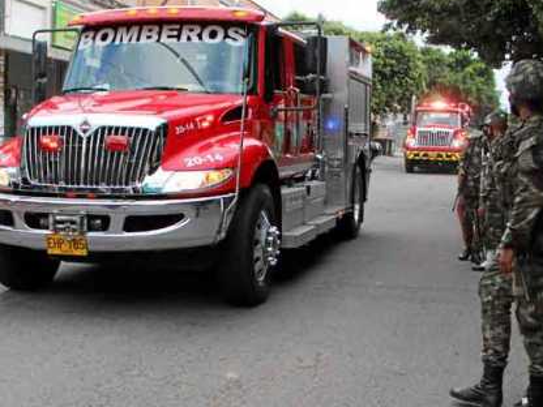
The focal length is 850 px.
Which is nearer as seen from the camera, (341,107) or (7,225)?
(7,225)

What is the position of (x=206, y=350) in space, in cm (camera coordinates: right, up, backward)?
(-43, -98, -566)

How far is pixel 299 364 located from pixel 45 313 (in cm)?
232

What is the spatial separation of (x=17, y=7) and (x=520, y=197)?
14.8 meters

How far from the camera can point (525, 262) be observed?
444 centimetres

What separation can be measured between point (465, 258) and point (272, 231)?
347cm

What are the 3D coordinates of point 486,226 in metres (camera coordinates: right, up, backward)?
(1.33, -0.14, -5.23)

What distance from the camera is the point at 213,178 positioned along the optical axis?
6.43 metres

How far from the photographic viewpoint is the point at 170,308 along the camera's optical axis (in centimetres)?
688

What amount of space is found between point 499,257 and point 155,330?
109 inches

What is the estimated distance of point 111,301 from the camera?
706 centimetres

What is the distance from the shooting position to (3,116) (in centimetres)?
1682

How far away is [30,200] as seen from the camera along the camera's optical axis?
6.49 meters

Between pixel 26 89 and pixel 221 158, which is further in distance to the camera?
pixel 26 89

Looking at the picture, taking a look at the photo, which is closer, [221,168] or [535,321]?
[535,321]

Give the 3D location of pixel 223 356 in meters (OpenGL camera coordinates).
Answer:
(-0.31, -0.99, -5.51)

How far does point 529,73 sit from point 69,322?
3.78 m

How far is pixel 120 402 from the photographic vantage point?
4584 millimetres

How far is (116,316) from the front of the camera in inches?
259

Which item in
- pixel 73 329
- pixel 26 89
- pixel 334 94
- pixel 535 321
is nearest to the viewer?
pixel 535 321

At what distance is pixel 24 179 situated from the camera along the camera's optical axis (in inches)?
264

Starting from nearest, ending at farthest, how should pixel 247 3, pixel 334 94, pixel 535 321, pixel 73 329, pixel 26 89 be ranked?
pixel 535 321
pixel 73 329
pixel 334 94
pixel 26 89
pixel 247 3

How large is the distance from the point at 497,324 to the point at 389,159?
4167 centimetres
